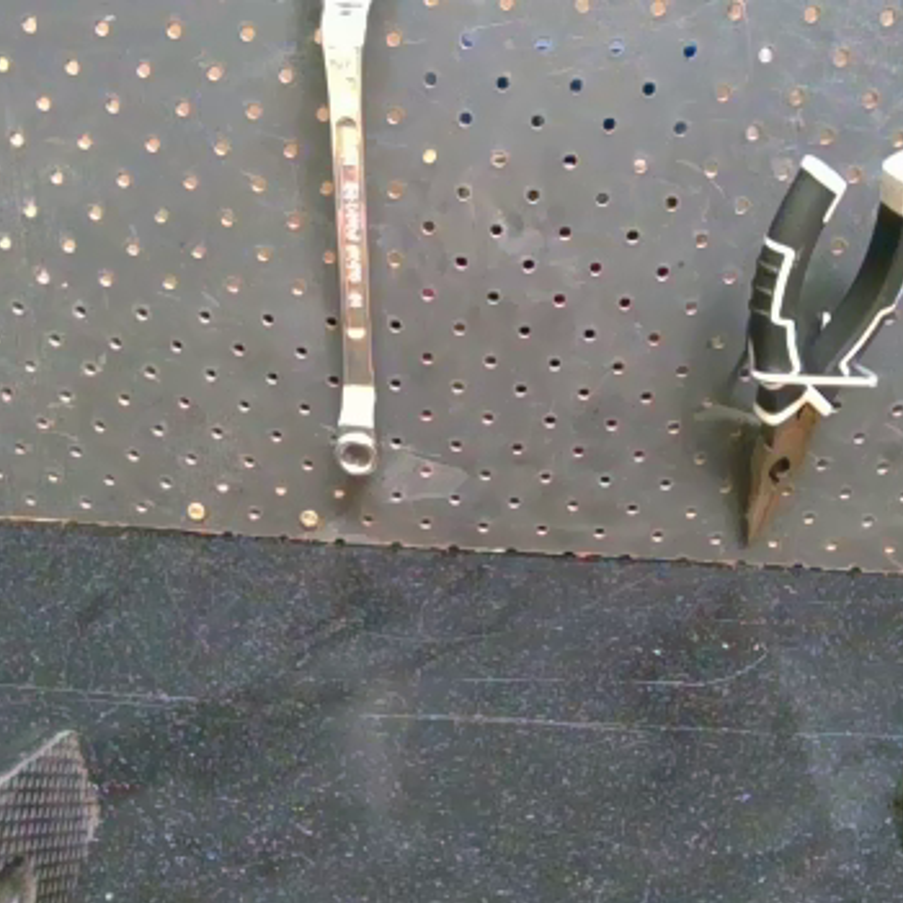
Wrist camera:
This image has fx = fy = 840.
<question>Relative to the gripper, how far over to the left or right is the chrome wrench seen at <349, 73>?
A) 0.056 m right
B) 0.056 m left</question>
<answer>B</answer>
<question>Distance-wise, which is closer to the fingertips: the perforated board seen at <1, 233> or the pliers?
A) the perforated board
B) the pliers</question>
<answer>B</answer>
<question>How deep is the chrome wrench seen at <349, 73> relative to the fingertips, in the gripper's pointing direction?
A) 0.477 m
B) 0.230 m</question>
<answer>B</answer>
